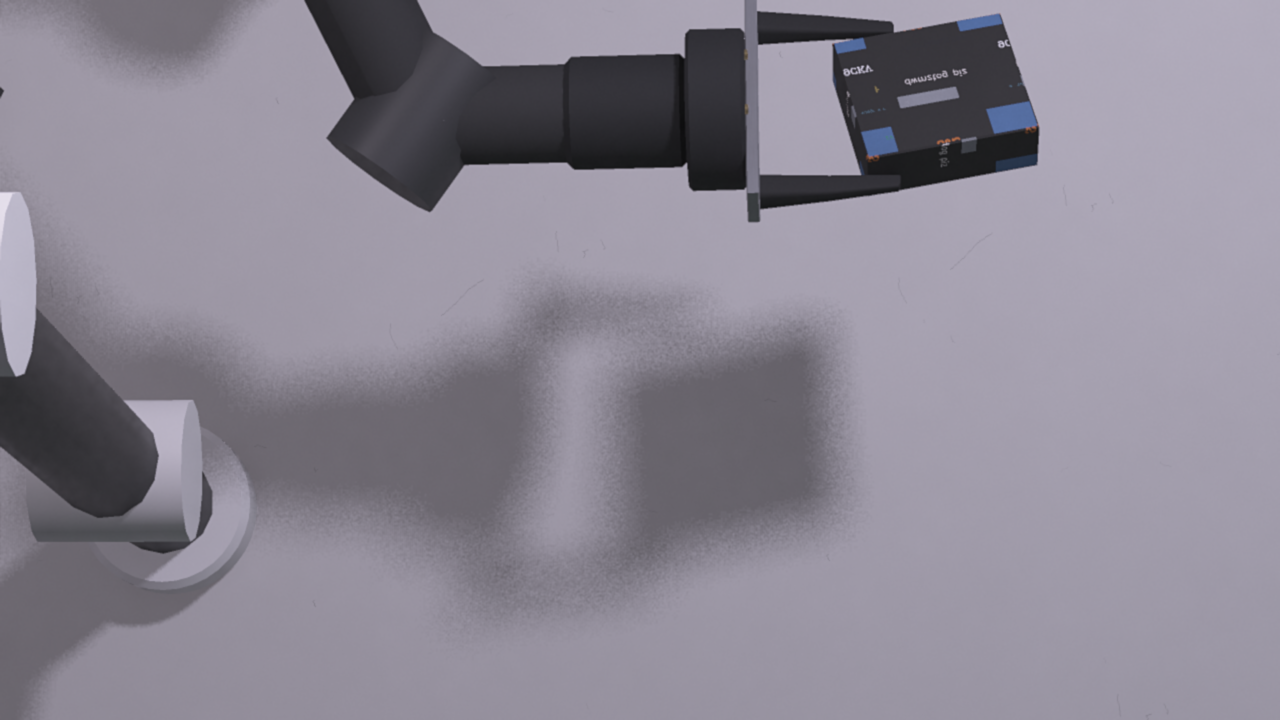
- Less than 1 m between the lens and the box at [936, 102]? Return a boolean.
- false
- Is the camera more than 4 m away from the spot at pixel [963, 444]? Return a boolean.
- false
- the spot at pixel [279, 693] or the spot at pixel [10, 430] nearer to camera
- the spot at pixel [10, 430]
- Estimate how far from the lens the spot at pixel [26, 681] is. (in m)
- 1.98 m
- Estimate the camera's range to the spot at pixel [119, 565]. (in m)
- 1.96 m
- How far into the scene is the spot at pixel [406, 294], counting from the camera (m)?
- 2.01 m
